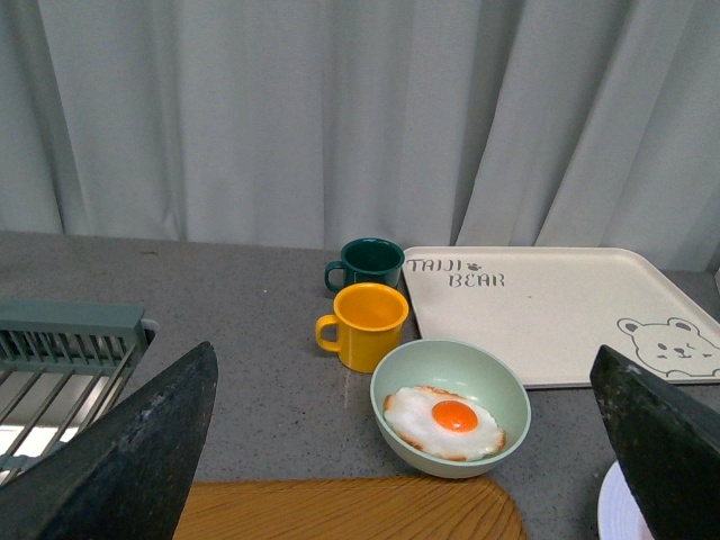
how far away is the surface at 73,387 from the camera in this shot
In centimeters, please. 51.3
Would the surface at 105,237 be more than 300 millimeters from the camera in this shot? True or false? true
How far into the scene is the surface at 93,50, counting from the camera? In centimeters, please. 52.8
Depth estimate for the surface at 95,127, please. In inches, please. 22.8
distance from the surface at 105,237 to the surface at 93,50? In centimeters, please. 27.3
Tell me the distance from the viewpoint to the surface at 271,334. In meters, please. 0.520
